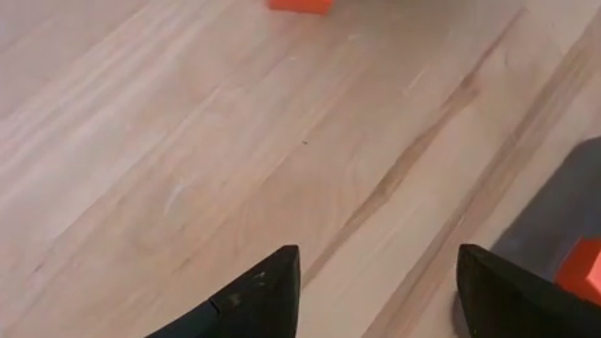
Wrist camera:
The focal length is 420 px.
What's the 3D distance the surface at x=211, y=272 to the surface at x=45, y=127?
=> Just about 8.9 centimetres.
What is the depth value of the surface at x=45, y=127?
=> Around 17.8 centimetres.
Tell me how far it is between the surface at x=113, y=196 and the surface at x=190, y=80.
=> About 6.1 centimetres, straight-line.
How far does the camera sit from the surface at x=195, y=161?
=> It's roughly 19.5 centimetres from the lens.
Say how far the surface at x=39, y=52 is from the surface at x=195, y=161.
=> Estimated: 7.3 centimetres.
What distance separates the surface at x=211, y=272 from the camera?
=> Close to 19.0 centimetres.
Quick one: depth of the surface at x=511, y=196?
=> That's 25.0 centimetres.
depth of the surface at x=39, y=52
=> Maybe 18.1 centimetres.
